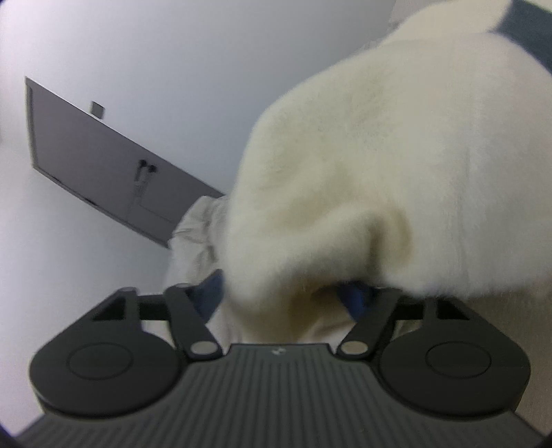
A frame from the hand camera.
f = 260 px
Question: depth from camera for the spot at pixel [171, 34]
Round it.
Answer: 31 in

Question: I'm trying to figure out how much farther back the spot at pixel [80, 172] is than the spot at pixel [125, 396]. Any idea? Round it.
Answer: 55 in

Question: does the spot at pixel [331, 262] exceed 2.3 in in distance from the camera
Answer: Yes

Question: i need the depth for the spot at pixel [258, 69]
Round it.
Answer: 36 in

